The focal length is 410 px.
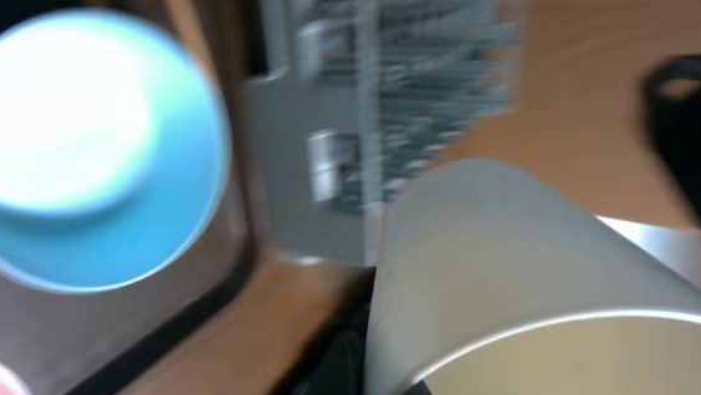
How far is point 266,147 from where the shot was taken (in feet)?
1.03

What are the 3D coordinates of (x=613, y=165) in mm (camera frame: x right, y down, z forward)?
(514, -62, 779)

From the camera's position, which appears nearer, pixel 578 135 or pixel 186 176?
pixel 186 176

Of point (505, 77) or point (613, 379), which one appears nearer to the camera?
point (613, 379)

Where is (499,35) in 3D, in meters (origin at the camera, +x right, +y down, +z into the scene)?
(0.237, -0.257, 0.646)

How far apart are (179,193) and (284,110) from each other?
10.0 cm

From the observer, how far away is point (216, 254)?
30.6cm

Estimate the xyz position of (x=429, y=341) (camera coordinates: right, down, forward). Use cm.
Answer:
(1.2, 2.2, 6.1)

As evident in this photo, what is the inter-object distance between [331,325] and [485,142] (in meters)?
0.58

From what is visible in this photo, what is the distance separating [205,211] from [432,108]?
38.2 centimetres

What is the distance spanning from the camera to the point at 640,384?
8.8 centimetres

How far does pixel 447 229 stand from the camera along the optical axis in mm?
88

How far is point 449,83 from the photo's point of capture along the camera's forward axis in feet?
1.86

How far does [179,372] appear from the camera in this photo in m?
0.30

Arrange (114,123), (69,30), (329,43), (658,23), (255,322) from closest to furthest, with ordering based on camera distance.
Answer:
1. (69,30)
2. (114,123)
3. (329,43)
4. (255,322)
5. (658,23)

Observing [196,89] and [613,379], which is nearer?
[613,379]

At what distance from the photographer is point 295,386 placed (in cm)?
44.4

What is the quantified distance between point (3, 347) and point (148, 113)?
135 millimetres

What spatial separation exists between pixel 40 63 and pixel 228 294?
0.19 meters

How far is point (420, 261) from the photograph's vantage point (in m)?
0.08

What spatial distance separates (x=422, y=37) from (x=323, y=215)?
30.5cm

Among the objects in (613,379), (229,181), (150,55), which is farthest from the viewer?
(229,181)

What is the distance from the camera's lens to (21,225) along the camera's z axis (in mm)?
192
